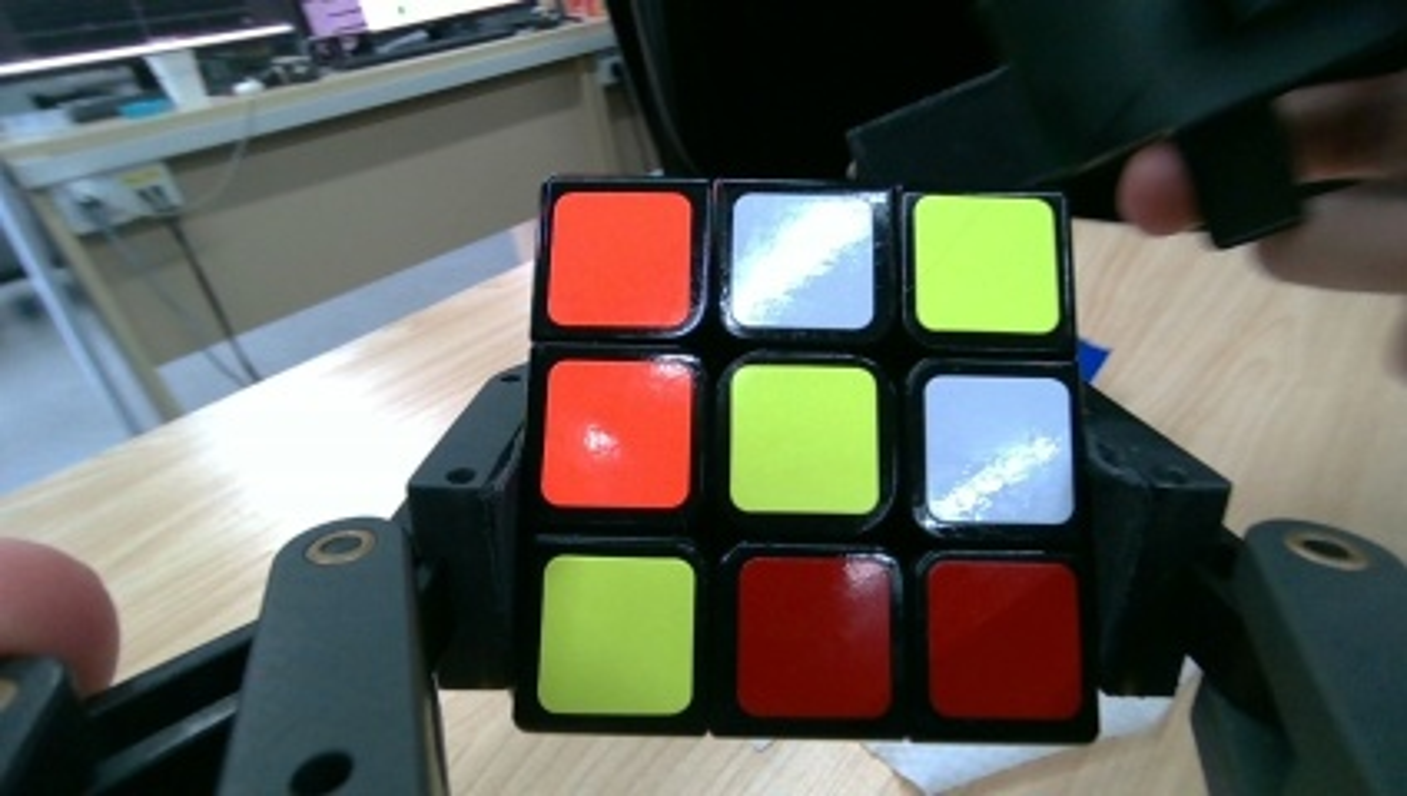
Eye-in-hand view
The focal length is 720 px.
Determine whether the cube at (804, 456) is narrower than 2 in.
=> No
